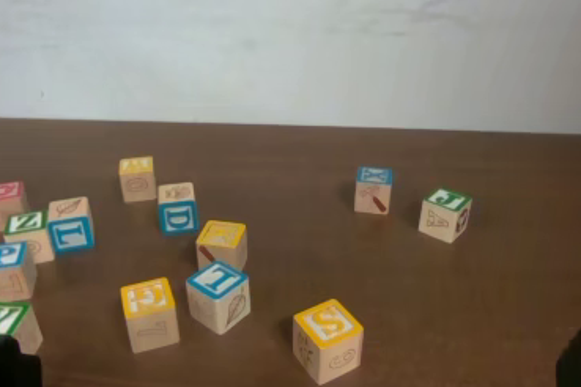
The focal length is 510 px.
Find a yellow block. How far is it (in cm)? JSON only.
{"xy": [326, 321], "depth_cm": 30.3}
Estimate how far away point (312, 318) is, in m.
0.305
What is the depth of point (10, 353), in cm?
8.5
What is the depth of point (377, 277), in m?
0.386
